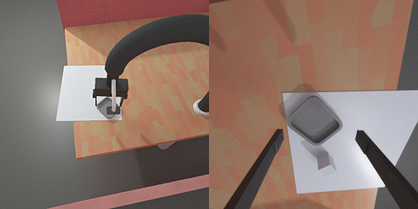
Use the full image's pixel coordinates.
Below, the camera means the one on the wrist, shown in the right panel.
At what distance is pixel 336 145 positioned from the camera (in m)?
0.225

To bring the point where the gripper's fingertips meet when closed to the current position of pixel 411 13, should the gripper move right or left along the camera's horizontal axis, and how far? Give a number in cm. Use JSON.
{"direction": "right", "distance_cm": 75.3}

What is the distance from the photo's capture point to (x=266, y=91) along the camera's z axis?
0.165 metres

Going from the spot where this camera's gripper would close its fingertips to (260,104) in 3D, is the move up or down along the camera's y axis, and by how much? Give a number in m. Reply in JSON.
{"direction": "up", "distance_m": 0.044}

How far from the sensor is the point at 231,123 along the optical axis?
0.186 metres

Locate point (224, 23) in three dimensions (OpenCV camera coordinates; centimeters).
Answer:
(-13.5, -12.2, 12.7)

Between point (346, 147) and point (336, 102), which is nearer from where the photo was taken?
point (336, 102)

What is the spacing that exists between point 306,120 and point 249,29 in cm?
18.4

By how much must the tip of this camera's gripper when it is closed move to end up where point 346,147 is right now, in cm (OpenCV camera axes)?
(8.2, 7.5, 10.6)

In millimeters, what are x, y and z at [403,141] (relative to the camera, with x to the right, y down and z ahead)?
(252, 104, 234)

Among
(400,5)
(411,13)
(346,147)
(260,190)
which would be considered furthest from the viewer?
(411,13)

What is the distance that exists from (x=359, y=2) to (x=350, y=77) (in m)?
0.107

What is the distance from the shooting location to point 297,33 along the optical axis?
5.32 inches

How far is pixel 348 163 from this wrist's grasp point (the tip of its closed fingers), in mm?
211

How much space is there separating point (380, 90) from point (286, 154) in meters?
0.280

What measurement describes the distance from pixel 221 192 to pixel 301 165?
0.939 ft

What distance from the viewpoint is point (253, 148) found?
0.707 ft

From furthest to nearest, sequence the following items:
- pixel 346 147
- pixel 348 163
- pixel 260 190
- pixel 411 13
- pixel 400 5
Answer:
pixel 411 13 > pixel 260 190 > pixel 348 163 > pixel 346 147 > pixel 400 5

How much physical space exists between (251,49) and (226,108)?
0.431 feet

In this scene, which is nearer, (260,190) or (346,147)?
(346,147)

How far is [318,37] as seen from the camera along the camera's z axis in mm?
139

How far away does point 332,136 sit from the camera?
0.701 feet

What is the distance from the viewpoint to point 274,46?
14.0cm

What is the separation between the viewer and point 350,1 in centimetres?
12.5

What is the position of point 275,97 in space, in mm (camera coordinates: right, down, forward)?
(-78, -15, 171)

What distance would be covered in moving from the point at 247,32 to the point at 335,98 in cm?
18.6
